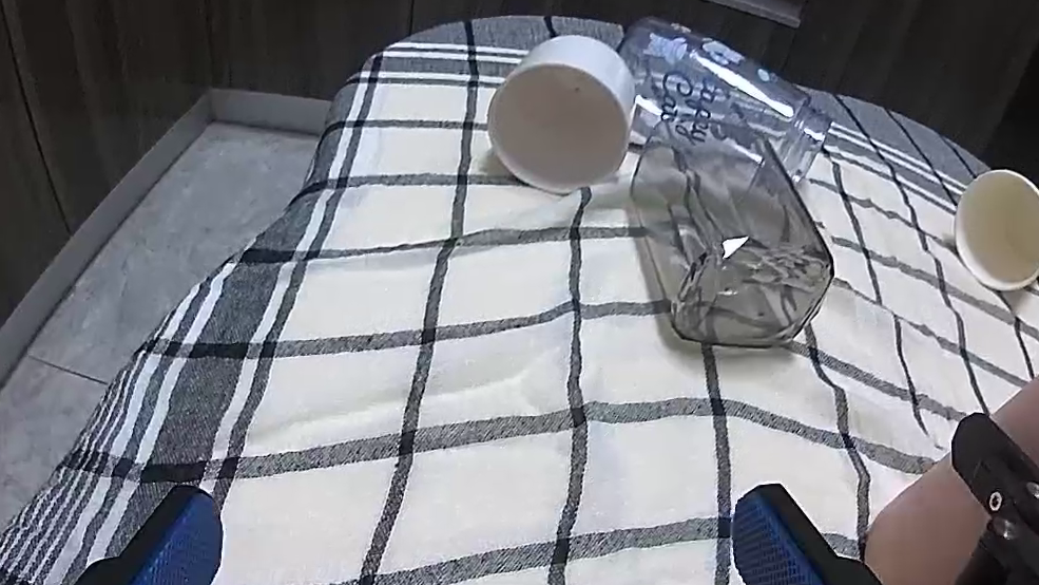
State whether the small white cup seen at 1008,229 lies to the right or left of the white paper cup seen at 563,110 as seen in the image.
right
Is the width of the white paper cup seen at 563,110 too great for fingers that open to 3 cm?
yes
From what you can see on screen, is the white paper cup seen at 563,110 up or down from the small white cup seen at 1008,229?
up
